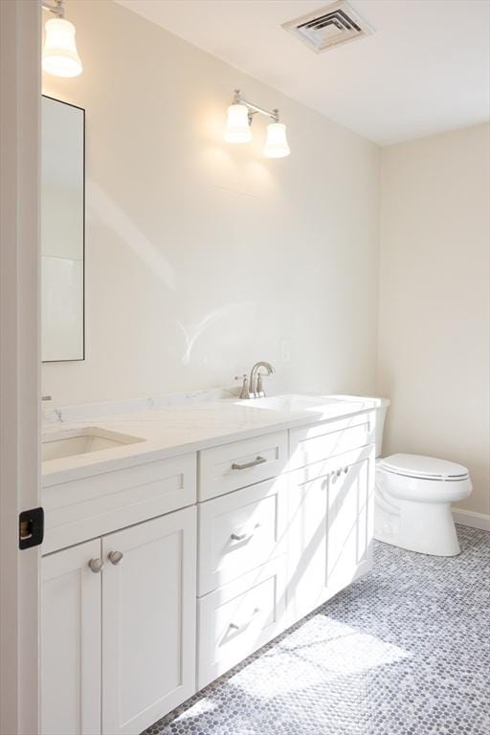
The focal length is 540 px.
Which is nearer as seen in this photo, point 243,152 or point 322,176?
point 243,152

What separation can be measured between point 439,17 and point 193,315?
1.50 m

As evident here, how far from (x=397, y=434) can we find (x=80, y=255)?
247 cm

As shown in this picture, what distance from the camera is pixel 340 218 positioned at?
3.19 meters

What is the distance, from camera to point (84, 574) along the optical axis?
4.20 ft

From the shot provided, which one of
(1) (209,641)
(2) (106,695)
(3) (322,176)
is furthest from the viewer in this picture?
(3) (322,176)

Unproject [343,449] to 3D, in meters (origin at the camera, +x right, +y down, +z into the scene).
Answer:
(0.40, 0.34, 2.22)

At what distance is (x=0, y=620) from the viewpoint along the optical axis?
77 centimetres

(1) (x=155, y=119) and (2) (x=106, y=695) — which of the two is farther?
(1) (x=155, y=119)

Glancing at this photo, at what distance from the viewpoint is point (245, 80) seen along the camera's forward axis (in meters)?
2.51

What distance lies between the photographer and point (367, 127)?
3.22 meters

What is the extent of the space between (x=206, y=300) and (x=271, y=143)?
79 centimetres

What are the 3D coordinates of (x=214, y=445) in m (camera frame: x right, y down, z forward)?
(-0.09, 0.23, 1.60)

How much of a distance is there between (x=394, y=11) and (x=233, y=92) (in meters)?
0.75

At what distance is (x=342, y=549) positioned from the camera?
2.26 metres

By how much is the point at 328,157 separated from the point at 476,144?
886 mm

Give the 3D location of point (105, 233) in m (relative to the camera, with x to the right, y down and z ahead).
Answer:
(-0.50, -0.49, 1.96)

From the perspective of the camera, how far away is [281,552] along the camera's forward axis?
6.30ft

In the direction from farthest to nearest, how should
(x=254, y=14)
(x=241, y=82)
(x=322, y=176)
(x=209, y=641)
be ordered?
1. (x=322, y=176)
2. (x=241, y=82)
3. (x=254, y=14)
4. (x=209, y=641)

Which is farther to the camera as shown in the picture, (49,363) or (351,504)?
(351,504)

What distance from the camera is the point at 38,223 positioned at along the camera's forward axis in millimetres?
798

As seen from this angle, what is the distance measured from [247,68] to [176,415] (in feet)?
5.37

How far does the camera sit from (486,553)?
9.53 feet
